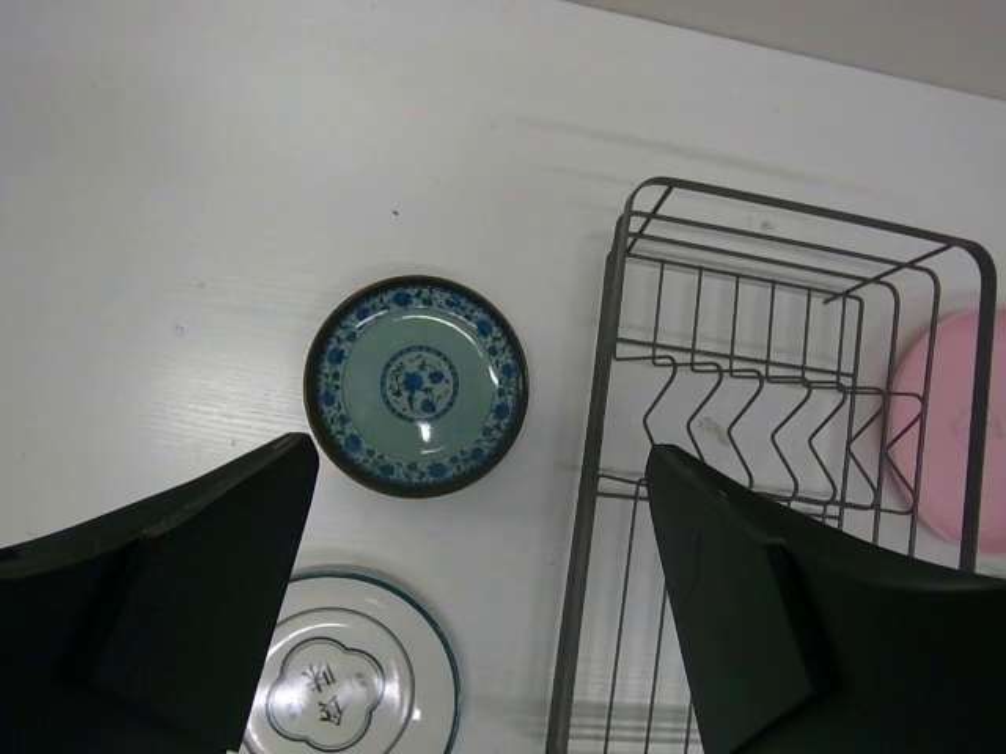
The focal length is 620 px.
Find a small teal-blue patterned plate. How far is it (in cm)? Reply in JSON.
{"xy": [417, 368], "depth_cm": 43.0}
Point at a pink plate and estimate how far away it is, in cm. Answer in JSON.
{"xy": [940, 494], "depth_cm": 49.9}
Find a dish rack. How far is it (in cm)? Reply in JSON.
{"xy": [760, 314], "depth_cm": 47.9}
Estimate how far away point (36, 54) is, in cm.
39.7
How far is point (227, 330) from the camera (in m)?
0.411
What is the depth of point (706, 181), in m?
0.476
